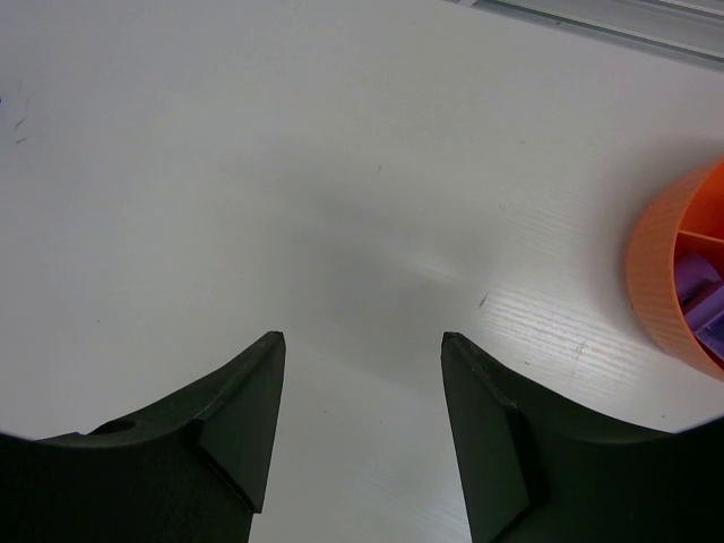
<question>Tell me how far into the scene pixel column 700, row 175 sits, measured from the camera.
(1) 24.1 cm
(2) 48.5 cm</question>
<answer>1</answer>
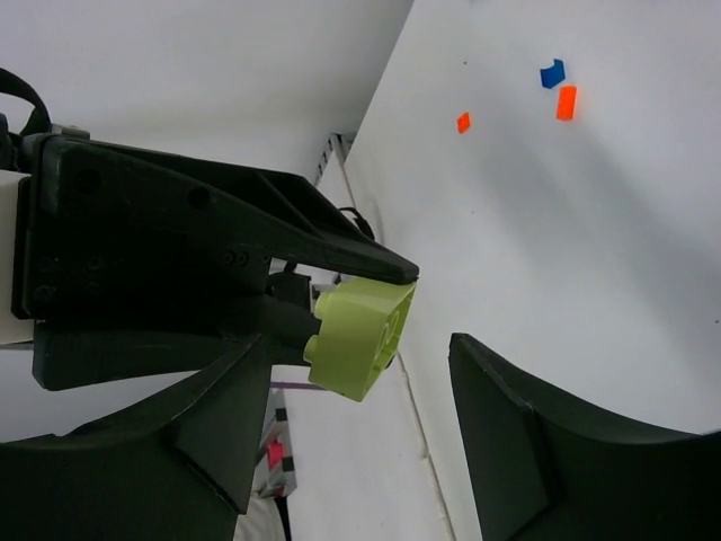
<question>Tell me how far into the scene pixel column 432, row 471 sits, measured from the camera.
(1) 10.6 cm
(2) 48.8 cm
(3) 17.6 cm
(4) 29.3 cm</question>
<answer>2</answer>
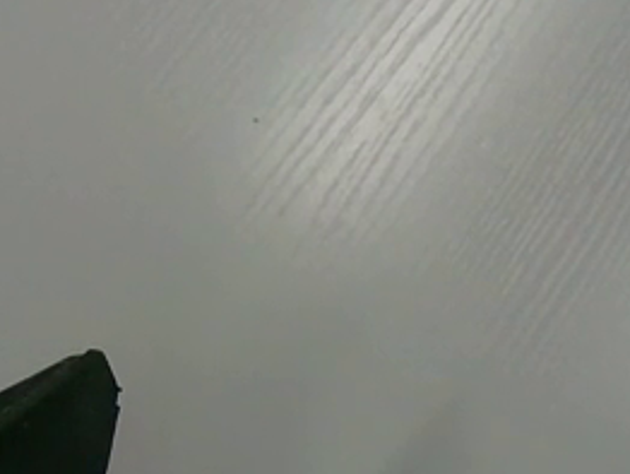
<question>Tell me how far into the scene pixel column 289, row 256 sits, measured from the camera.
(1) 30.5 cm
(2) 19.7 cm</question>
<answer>1</answer>
